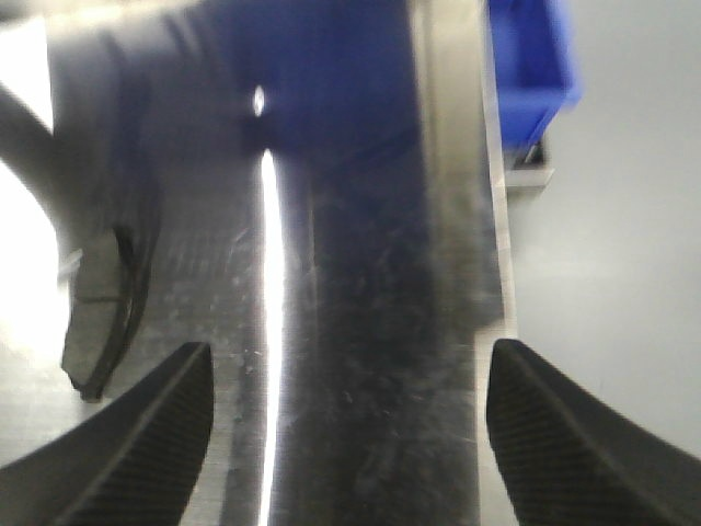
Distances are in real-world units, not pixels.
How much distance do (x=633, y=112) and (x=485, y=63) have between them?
0.983 metres

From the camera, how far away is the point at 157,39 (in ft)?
1.462

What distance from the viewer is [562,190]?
1148mm

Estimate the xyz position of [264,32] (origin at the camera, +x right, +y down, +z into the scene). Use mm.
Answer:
(-67, -169, 431)

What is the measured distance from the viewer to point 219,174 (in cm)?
39.2

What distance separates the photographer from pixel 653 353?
1039 millimetres

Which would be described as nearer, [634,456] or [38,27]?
[634,456]

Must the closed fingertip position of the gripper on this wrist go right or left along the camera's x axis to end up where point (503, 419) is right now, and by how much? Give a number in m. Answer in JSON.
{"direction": "right", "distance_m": 0.031}

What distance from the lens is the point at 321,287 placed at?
0.353 metres

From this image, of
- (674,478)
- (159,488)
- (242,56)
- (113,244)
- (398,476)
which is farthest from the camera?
(242,56)

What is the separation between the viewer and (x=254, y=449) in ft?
1.065

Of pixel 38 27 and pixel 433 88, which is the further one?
pixel 38 27

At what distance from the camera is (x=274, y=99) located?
407 mm

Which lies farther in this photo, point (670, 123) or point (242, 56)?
point (670, 123)

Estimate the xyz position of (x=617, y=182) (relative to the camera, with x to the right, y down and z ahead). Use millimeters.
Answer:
(565, -132, 1152)

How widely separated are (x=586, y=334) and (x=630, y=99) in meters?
0.544

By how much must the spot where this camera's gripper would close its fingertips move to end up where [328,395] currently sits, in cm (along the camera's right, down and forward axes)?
(-1.3, 6.1, 21.0)

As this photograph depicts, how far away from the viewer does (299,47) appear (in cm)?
42.1

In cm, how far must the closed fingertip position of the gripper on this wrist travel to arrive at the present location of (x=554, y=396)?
4.5

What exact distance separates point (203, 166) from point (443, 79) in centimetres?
18.4

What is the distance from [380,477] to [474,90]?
26.0 cm

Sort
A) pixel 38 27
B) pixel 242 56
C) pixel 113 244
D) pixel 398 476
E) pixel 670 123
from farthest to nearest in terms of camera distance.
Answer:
pixel 670 123, pixel 38 27, pixel 242 56, pixel 113 244, pixel 398 476

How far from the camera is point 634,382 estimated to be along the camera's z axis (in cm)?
102.7

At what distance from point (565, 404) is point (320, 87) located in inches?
13.90

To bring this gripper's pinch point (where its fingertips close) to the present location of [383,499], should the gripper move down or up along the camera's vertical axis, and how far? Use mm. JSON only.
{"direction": "down", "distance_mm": 113}

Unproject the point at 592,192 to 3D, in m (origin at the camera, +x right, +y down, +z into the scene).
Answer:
(0.510, -0.111, 1.147)

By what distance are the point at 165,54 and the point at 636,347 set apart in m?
0.990
